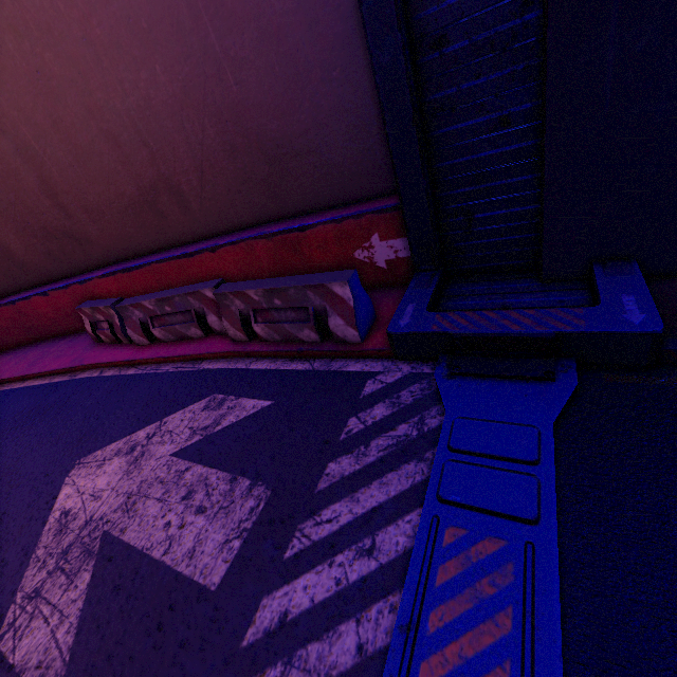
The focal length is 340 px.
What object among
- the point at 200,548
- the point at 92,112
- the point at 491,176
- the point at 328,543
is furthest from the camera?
the point at 92,112

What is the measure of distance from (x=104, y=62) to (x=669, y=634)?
351 inches

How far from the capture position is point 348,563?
2.58 meters

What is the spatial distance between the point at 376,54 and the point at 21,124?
282 inches

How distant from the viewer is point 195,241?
281 inches

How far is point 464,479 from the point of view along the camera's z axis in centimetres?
273

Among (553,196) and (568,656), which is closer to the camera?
(568,656)

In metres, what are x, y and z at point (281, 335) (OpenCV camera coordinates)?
(-0.86, -0.04, 5.16)

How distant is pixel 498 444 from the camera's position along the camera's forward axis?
2.88 m

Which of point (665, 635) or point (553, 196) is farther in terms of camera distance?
point (553, 196)

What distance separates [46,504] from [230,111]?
6049mm

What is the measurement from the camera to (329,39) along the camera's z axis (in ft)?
14.1

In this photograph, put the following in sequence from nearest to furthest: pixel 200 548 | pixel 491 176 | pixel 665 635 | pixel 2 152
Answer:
pixel 665 635, pixel 200 548, pixel 491 176, pixel 2 152

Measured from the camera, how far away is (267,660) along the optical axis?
2.26 m

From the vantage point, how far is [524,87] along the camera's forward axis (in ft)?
11.4

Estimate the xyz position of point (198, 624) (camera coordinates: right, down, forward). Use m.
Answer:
(-1.06, 2.17, 2.57)

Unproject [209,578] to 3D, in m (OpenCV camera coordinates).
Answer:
(-1.07, 2.00, 2.82)

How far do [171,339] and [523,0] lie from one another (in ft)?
22.1

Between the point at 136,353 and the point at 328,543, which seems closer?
the point at 328,543

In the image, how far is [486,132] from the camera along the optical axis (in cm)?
383

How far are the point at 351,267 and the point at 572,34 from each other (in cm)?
357

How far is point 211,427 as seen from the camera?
437cm

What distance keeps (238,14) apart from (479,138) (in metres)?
3.61
